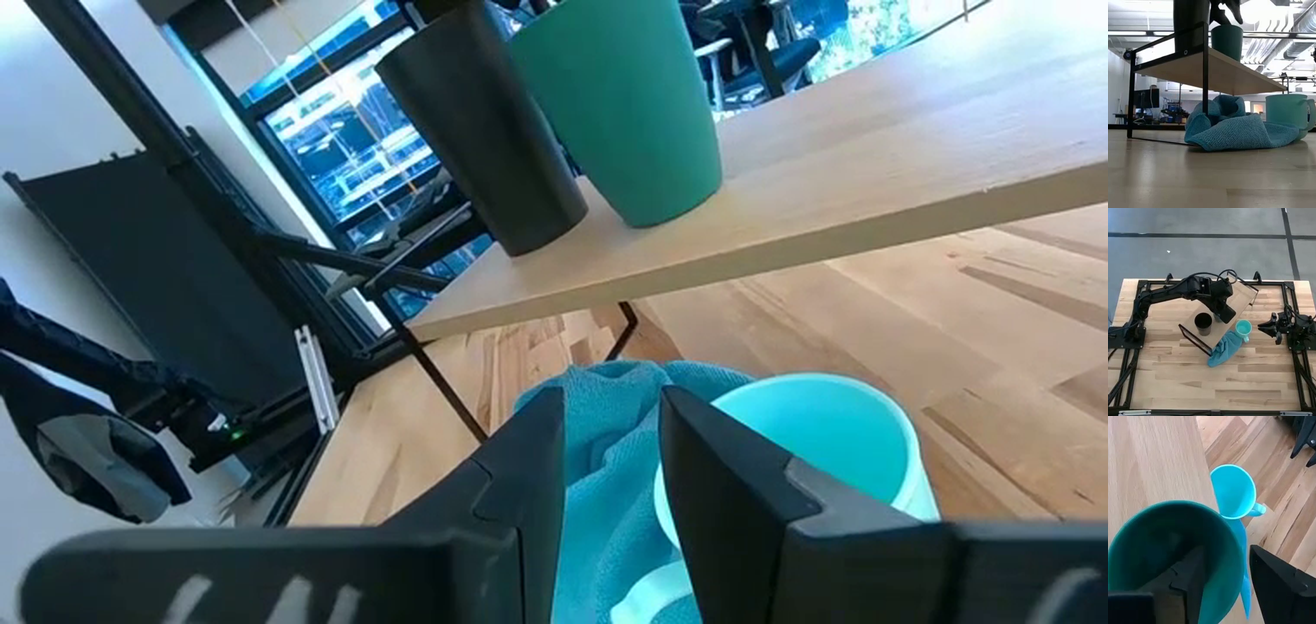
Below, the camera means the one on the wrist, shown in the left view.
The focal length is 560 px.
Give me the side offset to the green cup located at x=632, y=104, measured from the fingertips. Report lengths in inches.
right by 0.8 in

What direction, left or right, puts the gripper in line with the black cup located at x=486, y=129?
left

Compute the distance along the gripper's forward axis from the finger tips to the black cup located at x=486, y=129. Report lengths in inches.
8.9 in

